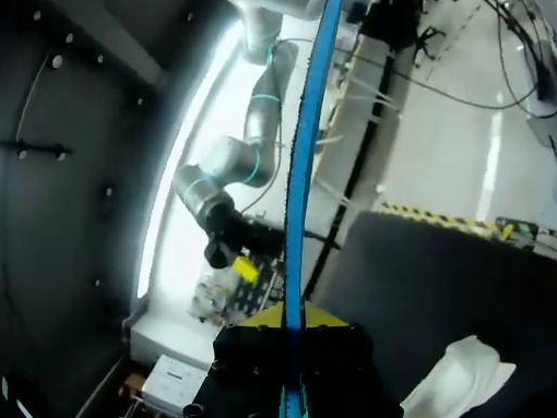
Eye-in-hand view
Input: Determine whether the insole at pixel [297, 166] is located at a distance greater than 0.17 feet from the camera.
Output: Yes.
Input: distance camera the spot at pixel [400, 88]
Output: 8.3 feet.
Input: Quick check: how far is the spot at pixel [239, 123] from the insole at pixel [297, 166]?
Output: 10.6 feet.
Input: Is distance camera to the spot at pixel [239, 123] smaller than 23 feet?
Output: Yes.
Input: Estimate the camera's range to the spot at pixel [176, 138].
Output: 8.9 feet.
Input: Figure out whether the spot at pixel [407, 347] or the spot at pixel [380, 85] is nearer the camera.
Output: The spot at pixel [407, 347].
